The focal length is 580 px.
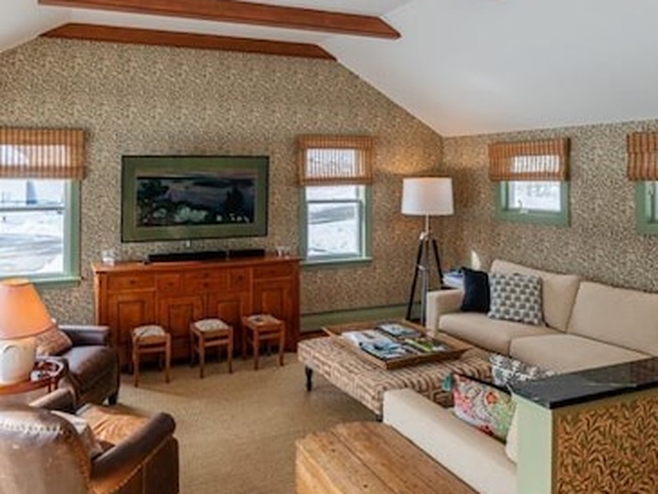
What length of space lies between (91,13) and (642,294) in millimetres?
5060

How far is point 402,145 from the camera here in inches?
269

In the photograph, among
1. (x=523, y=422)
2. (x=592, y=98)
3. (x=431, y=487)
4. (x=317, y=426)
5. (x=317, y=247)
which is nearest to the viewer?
(x=523, y=422)

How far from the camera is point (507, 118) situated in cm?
606

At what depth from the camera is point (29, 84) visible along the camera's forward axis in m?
4.87

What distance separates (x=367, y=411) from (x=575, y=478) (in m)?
2.65

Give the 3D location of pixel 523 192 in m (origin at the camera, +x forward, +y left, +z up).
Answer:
(6.34, -2.04, 0.59)

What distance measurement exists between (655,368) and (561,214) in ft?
13.1

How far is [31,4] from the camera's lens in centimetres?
383

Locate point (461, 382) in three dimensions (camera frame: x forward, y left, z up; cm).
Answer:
(262, -57, -59)

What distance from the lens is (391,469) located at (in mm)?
2356

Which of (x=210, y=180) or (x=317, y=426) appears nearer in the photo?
(x=317, y=426)

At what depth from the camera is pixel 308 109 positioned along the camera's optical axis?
621cm

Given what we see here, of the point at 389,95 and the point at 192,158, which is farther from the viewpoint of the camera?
the point at 389,95

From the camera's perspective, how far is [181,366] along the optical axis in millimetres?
5219

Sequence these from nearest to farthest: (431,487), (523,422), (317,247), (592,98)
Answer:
(523,422), (431,487), (592,98), (317,247)

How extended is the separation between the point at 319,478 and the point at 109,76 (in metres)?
4.29

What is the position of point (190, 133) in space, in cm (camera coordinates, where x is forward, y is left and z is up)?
(560, 139, 114)

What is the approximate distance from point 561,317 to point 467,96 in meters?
2.33

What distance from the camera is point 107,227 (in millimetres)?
5259

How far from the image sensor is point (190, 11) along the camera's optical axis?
14.1 feet

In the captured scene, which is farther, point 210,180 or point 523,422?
point 210,180

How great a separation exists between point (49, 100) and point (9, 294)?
2.66m
